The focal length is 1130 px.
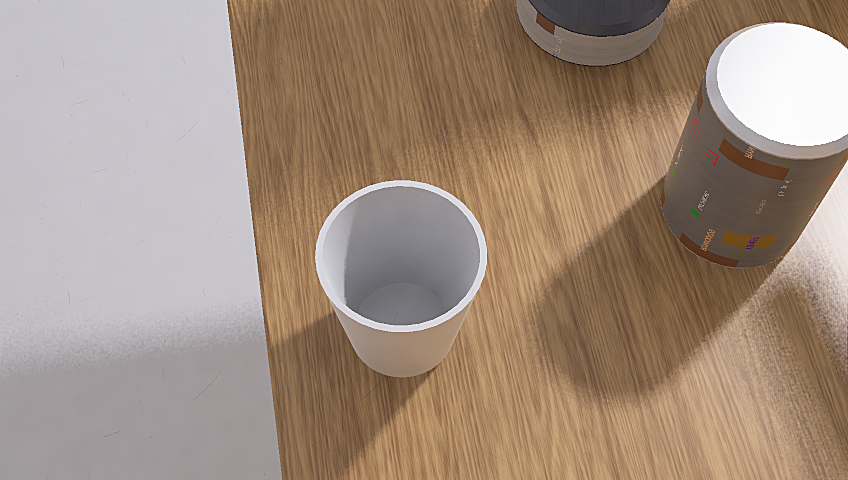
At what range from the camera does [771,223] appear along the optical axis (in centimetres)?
52.9

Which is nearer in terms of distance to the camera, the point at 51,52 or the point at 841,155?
the point at 841,155

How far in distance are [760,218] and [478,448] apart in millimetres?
169

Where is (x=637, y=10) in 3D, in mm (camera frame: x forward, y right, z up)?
(609, 115, 124)

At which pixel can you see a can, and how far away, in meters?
(759, 145), 0.482 meters

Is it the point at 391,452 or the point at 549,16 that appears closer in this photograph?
the point at 391,452

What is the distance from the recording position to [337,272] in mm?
514

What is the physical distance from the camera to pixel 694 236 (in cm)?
56.1

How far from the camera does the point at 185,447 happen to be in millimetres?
1238

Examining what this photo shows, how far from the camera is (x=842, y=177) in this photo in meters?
0.601

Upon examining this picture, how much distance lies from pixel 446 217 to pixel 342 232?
47mm

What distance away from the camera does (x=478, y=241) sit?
1.608ft

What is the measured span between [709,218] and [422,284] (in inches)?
5.62

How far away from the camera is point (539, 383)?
54.3 cm

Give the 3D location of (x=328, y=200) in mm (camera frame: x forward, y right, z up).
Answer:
(590, -50, 21)

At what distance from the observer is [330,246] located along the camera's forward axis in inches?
19.65

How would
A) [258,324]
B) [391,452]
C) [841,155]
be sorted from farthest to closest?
1. [258,324]
2. [391,452]
3. [841,155]

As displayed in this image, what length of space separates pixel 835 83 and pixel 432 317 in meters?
0.214
